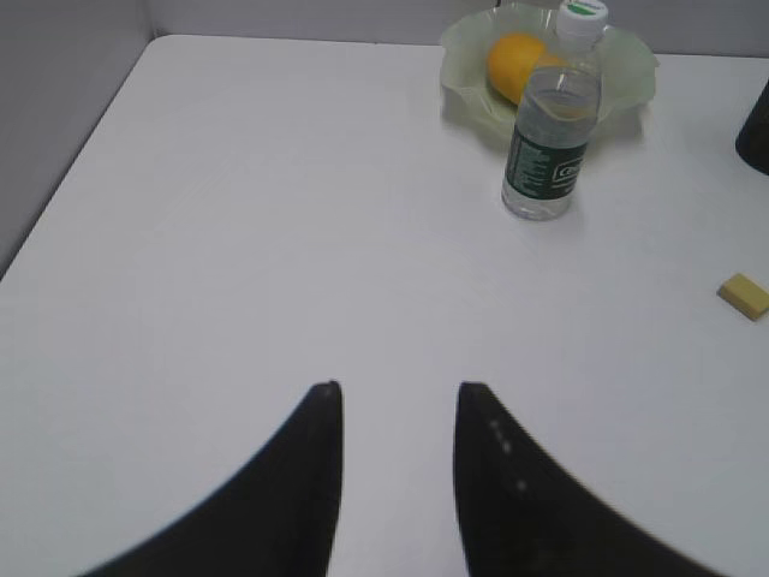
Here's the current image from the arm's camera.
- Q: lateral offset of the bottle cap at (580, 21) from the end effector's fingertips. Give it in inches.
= 4.8 to the right
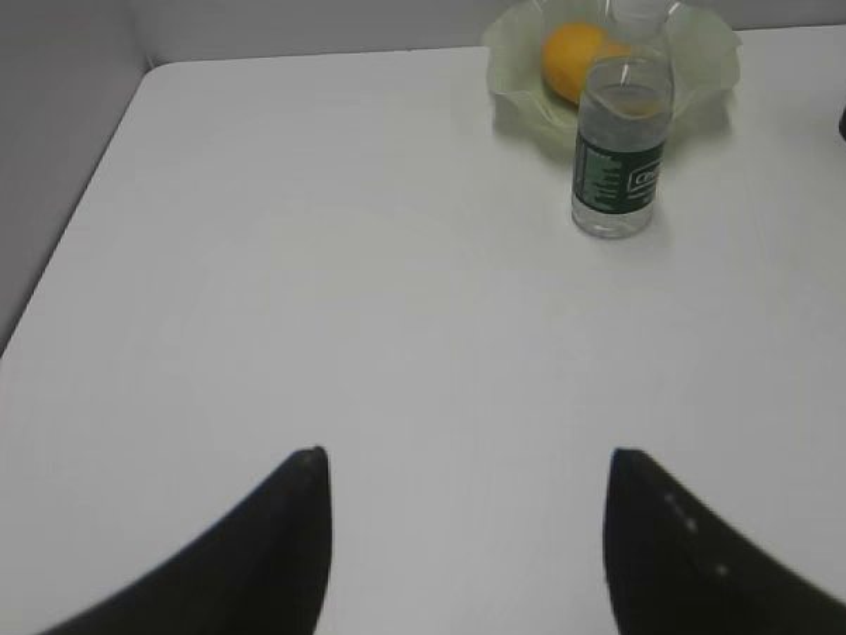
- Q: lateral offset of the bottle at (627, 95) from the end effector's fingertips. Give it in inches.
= 4.1 to the right
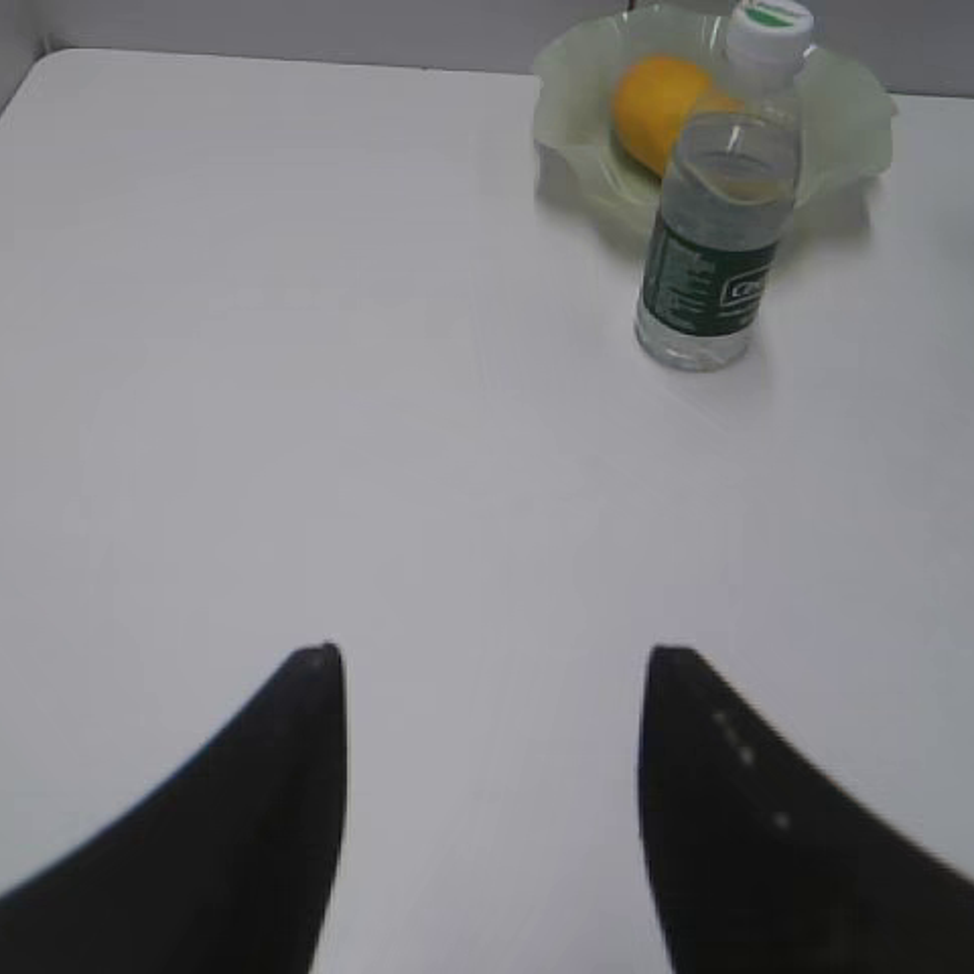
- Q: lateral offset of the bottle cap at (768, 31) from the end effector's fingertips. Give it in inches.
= 4.3 to the right
